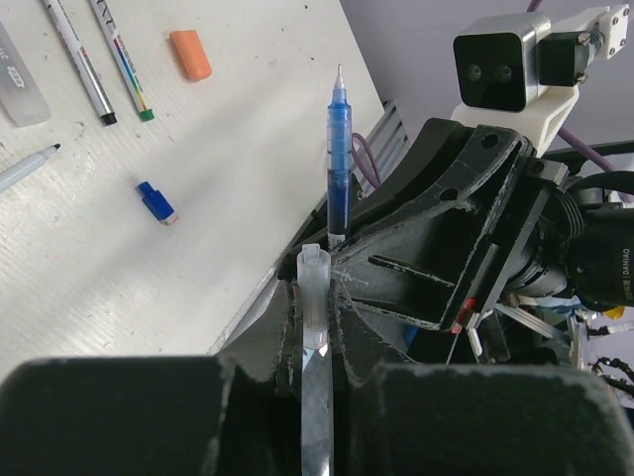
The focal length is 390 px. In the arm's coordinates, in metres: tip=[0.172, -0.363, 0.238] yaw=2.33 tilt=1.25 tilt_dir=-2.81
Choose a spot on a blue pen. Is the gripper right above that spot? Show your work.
Blue pen: pixel (340, 111)
Spot straight below the gripper: (86, 294)
Error right in the image: about -0.007 m (measured parallel to the ground, though from here the point appears right of the landing spot)
Error up in the image: about 0.066 m
Image right, in the arm's axes = (cos(yaw), sin(yaw)) = (cos(2.33), sin(2.33)) = (-0.688, 0.725)
Image up, in the arm's axes = (-sin(yaw), cos(yaw)) = (-0.725, -0.688)
Move = error right * image right + error up * image up = -0.007 * (-0.688, 0.725) + 0.066 * (-0.725, -0.688) = (-0.043, -0.050) m
Target = tip + move = (0.172, -0.363) + (-0.043, -0.050) = (0.129, -0.413) m
Distance to move = sqrt((-0.043)^2 + (-0.050)^2) = 0.066 m
Lined up (within 0.02 m)? 0.066 >= 0.02, so no
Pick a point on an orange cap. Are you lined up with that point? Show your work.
Orange cap: pixel (188, 45)
Spot straight below the gripper: (86, 294)
Error right in the image: about 0.051 m
Error up in the image: about 0.222 m
Image right, in the arm's axes = (cos(yaw), sin(yaw)) = (cos(2.33), sin(2.33)) = (-0.688, 0.725)
Image up, in the arm's axes = (-sin(yaw), cos(yaw)) = (-0.725, -0.688)
Move = error right * image right + error up * image up = 0.051 * (-0.688, 0.725) + 0.222 * (-0.725, -0.688) = (-0.196, -0.116) m
Target = tip + move = (0.172, -0.363) + (-0.196, -0.116) = (-0.024, -0.479) m
Distance to move = sqrt((-0.196)^2 + (-0.116)^2) = 0.228 m
Lined up (within 0.02 m)? 0.228 >= 0.02, so no
